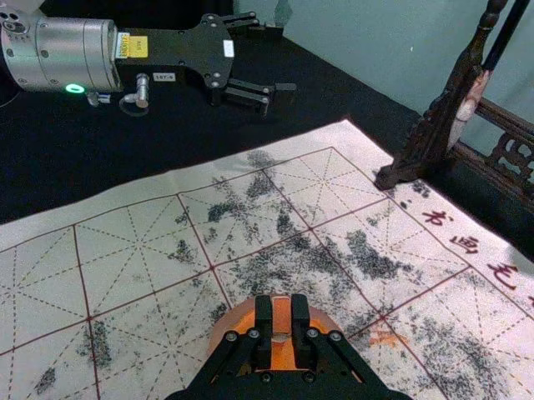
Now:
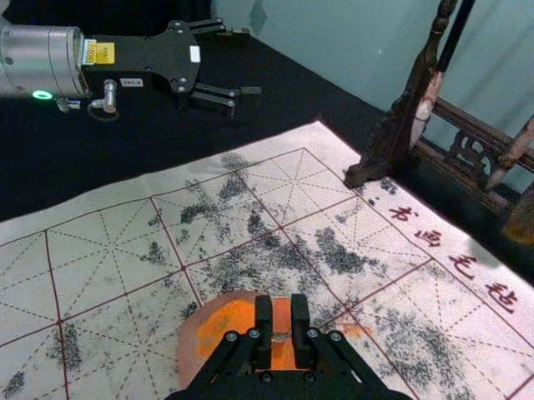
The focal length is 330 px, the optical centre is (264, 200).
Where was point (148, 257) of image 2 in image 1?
[176, 256]
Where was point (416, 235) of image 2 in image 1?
[452, 241]
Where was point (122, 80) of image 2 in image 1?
[154, 74]
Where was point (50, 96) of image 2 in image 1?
[82, 90]
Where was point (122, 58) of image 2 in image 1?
[155, 52]
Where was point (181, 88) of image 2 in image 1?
[215, 84]
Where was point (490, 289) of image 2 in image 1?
[532, 301]
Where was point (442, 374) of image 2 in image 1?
[485, 390]
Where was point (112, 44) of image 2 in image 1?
[145, 38]
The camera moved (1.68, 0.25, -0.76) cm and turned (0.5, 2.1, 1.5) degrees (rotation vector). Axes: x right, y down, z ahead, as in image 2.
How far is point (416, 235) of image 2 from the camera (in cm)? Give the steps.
In image 1: (452, 241)
Lens distortion: small
Corrected for the turn = (452, 241) rotated by (-0.5, -2.1, -1.5) degrees = (438, 238)
Disparity in x = 438 - 416 = 22 px
Pixels from centre = 438 - 264 = 174 px
Depth = (focal length × move right - pixels from centre × move ahead) / disparity = (330 × 1.68 - 174 × (-0.76)) / 22 = (554.4 - (-132.24)) / 22 = 686.64 / 22 = 31.2 cm
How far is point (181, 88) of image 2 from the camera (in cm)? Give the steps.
In image 1: (215, 84)
Lens distortion: small
Corrected for the turn = (215, 84) rotated by (-0.5, -2.1, -1.5) degrees = (200, 88)
Disparity in x = 200 - 181 = 19 px
Pixels from centre = 200 - 264 = -64 px
Depth = (focal length × move right - pixels from centre × move ahead) / disparity = (330 × 1.68 - (-64) × (-0.76)) / 19 = (554.4 - 48.64) / 19 = 505.76 / 19 = 26.6 cm
